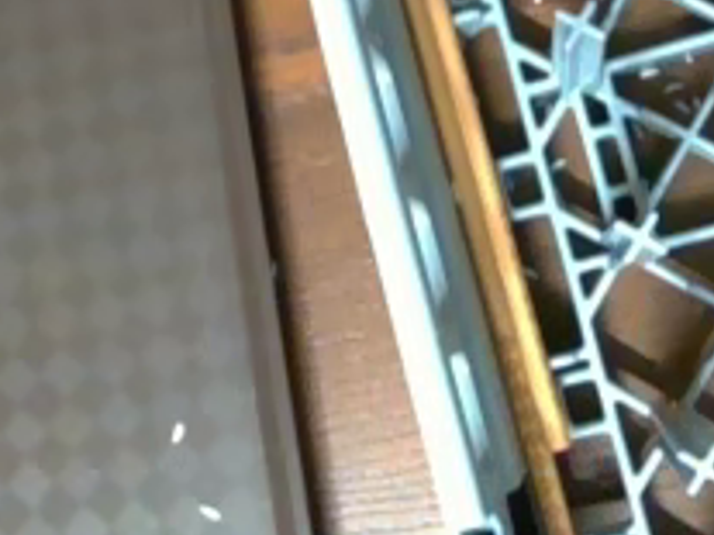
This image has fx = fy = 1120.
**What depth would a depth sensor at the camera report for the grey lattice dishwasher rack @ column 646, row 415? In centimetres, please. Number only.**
33.0

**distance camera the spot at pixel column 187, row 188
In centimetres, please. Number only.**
37.1

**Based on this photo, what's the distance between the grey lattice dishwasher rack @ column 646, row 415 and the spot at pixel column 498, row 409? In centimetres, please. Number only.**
5.3

